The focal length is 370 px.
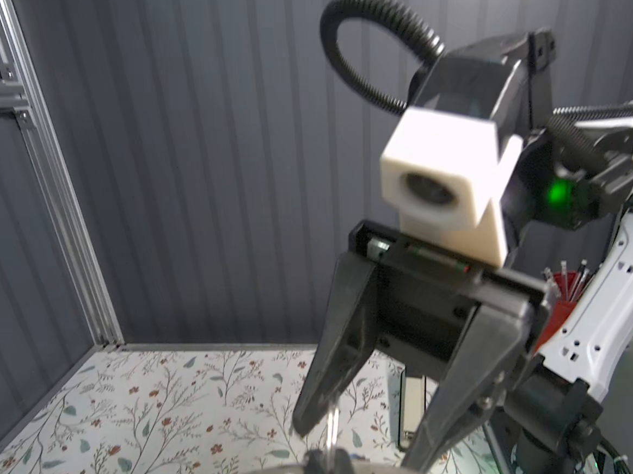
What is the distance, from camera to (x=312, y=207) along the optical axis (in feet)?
2.201

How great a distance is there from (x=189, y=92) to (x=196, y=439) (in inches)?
20.11

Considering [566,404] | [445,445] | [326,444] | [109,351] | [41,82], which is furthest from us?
[109,351]

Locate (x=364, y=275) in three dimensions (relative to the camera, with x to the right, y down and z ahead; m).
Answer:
(0.023, 0.018, 0.174)

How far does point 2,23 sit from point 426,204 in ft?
2.494

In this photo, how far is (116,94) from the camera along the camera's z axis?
639mm

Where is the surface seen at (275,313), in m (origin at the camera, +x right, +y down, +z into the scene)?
(-0.084, 0.151, 0.757)

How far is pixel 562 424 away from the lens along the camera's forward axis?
1.158 feet

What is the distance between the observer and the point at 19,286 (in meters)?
0.624

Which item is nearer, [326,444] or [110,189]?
[326,444]

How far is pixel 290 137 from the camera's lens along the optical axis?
0.633m

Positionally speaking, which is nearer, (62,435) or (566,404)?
(566,404)

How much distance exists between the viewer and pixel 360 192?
2.144 ft

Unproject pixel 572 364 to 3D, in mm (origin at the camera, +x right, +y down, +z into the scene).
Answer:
(266, 124, 366)

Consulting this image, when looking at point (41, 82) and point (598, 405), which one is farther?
point (41, 82)

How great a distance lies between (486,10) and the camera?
0.547m

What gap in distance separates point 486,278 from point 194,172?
599mm

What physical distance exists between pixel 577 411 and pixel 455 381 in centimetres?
31.7

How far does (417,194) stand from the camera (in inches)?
5.16

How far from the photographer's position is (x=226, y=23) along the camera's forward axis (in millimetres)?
585

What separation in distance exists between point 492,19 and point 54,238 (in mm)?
819

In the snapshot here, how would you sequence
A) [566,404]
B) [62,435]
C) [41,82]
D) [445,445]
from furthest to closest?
[41,82], [62,435], [566,404], [445,445]

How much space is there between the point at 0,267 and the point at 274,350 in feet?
1.511
